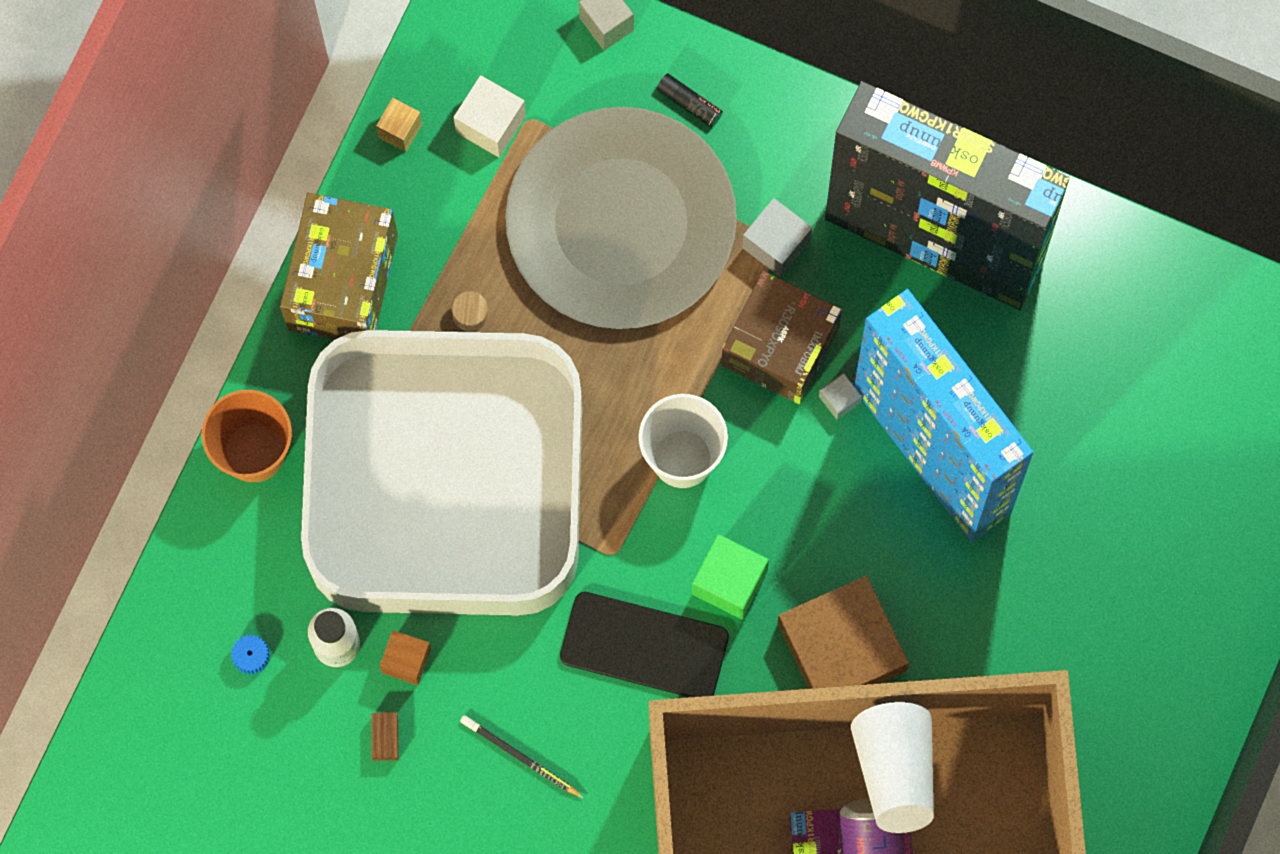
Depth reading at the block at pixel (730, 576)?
13.8 ft from the camera.
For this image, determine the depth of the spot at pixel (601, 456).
Maybe 14.1 ft.
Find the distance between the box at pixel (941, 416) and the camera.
It's about 13.2 ft away.
